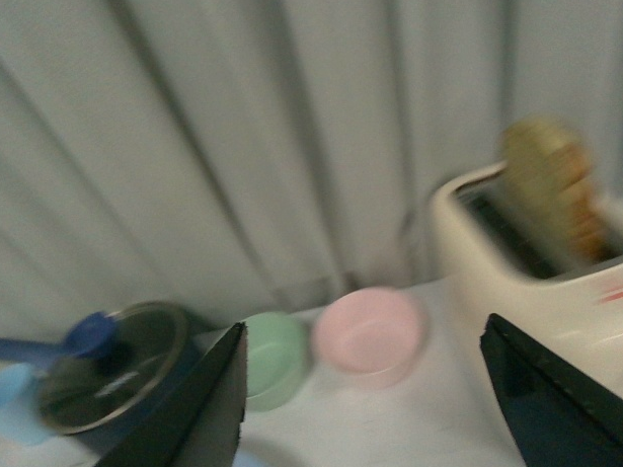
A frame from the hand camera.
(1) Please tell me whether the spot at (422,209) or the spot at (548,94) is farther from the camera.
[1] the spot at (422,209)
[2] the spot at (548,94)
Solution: [1]
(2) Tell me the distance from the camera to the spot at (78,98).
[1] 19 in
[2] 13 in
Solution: [2]
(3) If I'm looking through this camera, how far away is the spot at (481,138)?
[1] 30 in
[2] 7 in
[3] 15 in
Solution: [3]
